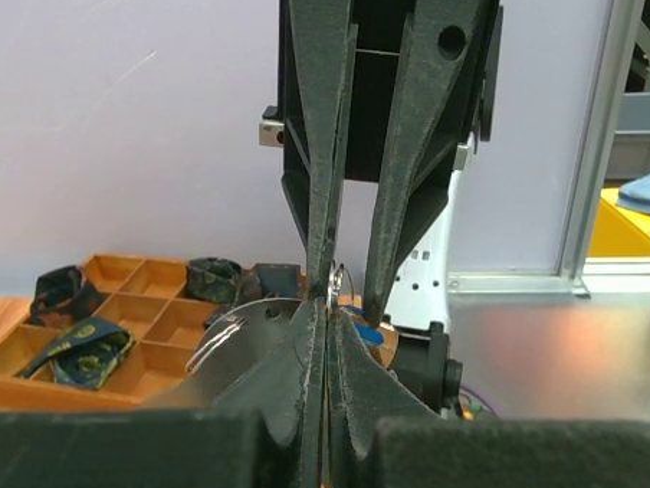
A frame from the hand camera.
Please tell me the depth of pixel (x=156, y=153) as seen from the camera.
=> 76.4 centimeters
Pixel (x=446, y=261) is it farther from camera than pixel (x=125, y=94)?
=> no
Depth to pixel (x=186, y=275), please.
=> 75.4 centimeters
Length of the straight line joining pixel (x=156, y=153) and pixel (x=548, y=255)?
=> 57.4 centimeters
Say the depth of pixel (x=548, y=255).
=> 81.3 centimeters
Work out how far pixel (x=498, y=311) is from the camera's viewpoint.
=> 75.5 centimeters
